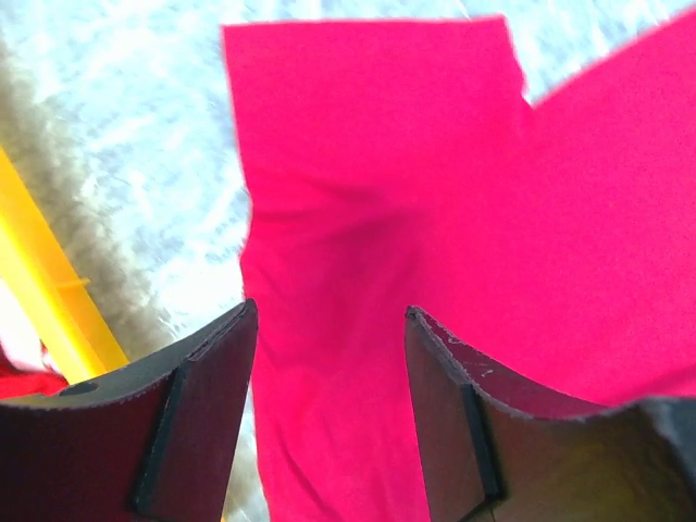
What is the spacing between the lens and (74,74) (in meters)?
0.242

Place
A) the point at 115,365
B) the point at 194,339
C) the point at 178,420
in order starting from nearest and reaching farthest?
the point at 178,420 < the point at 194,339 < the point at 115,365

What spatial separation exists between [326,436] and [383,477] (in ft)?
0.149

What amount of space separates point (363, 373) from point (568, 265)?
0.146m

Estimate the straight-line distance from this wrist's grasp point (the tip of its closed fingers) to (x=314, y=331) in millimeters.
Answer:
112

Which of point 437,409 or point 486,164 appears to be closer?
point 437,409

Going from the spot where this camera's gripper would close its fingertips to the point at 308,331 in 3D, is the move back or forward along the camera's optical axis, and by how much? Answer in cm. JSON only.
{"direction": "forward", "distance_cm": 10.9}

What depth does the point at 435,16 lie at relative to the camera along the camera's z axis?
257 mm

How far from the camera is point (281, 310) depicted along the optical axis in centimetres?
25.6

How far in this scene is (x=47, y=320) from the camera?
0.188 metres

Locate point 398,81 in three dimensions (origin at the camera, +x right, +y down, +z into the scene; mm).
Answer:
(31, -110, 254)

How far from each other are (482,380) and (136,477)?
6.3cm

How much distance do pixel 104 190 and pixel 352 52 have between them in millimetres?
167

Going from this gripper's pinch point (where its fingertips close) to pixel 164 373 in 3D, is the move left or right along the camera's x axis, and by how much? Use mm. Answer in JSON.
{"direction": "left", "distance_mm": 30}

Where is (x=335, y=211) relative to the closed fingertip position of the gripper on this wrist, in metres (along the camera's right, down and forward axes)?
(-0.001, -0.049, 0.106)

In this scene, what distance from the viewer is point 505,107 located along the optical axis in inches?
10.15

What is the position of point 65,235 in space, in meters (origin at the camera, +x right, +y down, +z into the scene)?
(-0.164, -0.017, 0.246)

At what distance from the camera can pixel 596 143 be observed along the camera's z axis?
266mm

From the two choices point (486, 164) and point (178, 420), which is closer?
point (178, 420)

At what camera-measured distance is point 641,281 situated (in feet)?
0.899

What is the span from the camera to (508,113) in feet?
0.847

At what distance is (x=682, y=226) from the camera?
27.4cm

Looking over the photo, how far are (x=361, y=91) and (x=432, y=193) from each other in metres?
0.074

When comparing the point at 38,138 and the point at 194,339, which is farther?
the point at 38,138

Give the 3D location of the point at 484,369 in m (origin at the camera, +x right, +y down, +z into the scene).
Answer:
(0.029, 0.022, 0.089)

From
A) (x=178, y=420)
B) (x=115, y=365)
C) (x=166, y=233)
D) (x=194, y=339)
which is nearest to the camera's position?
(x=178, y=420)
